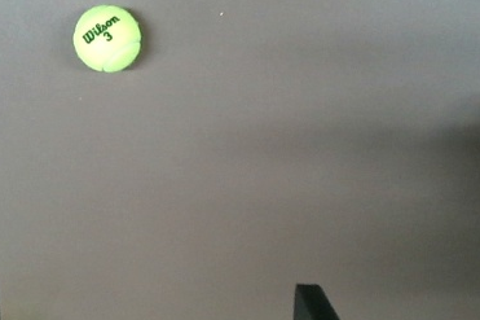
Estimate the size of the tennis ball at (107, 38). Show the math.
True size ≈ 6.6 cm
Endpoints: (107, 5), (107, 71)
Size in the image = 71 − 5 = 66 px
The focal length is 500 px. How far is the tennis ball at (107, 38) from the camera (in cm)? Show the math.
Distance = focal length × true size ÷ size in the image = 500 × 6.6 ÷ 66 = 50.0 cm
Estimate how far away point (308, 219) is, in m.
0.591
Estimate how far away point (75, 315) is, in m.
0.629
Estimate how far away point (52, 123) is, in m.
0.577
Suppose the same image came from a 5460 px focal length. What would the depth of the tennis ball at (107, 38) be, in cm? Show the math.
Distance = focal length × true size ÷ size in the image = 5460 × 6.6 ÷ 66 = 546.0 cm
